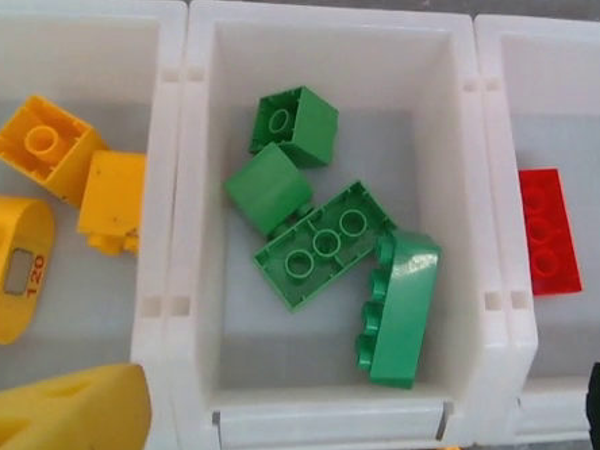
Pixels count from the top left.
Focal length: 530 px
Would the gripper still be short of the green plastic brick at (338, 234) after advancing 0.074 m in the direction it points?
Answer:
yes
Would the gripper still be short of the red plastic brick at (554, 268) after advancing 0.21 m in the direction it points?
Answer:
no
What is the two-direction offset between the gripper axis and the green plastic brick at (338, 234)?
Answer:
0.011 m left and 0.054 m down
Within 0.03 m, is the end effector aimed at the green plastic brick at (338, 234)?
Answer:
no
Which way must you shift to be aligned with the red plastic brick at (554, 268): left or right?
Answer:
right
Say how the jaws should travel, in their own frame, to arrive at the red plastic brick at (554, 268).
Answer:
0.094 m right, 0.072 m down and 0.148 m forward
